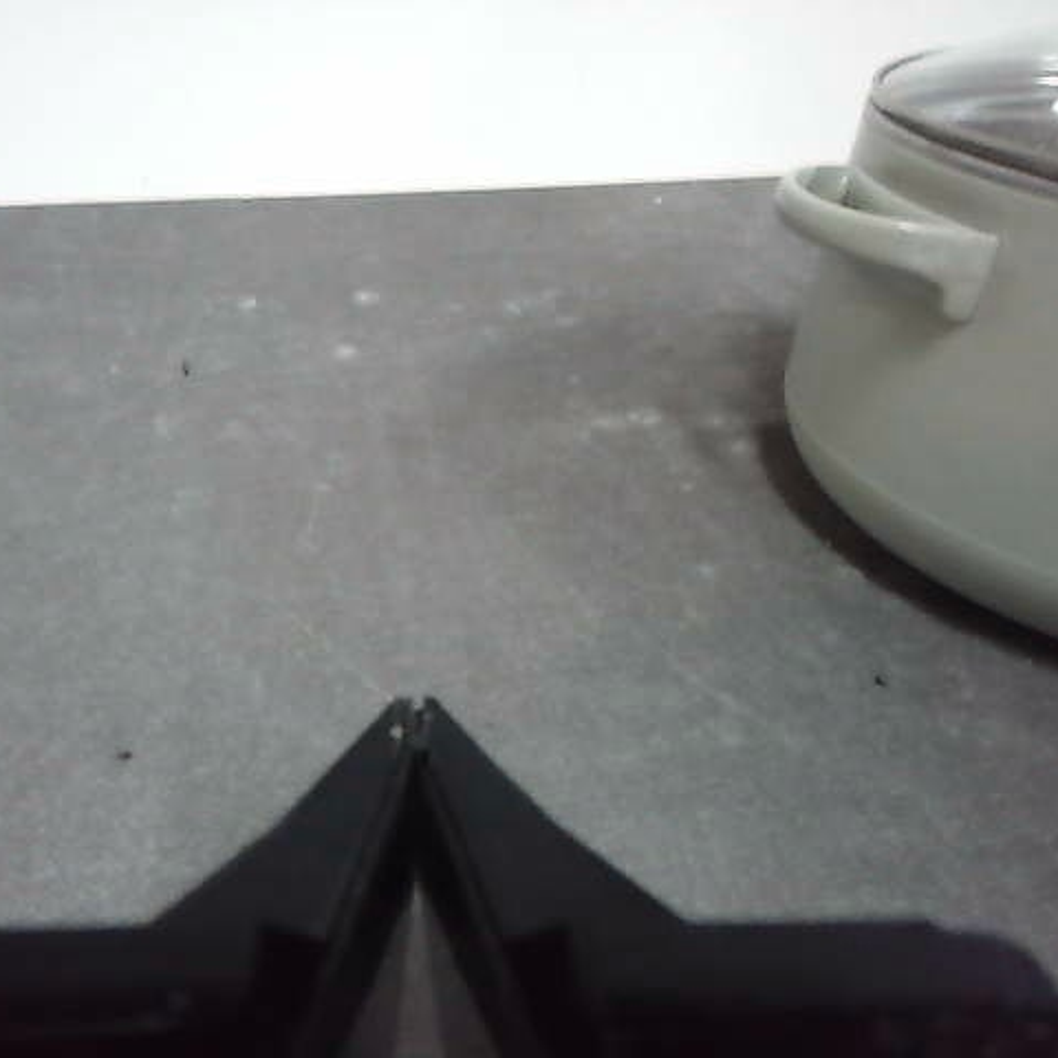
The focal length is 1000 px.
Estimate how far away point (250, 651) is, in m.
0.31
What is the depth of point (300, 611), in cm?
32.4
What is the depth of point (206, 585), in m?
0.33
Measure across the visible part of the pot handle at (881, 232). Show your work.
Real span ≈ 6.2 cm
Endpoints: (779, 183), (983, 282)
Span in the image = √((983 - 779)² + (282 - 183)²) = 227 px
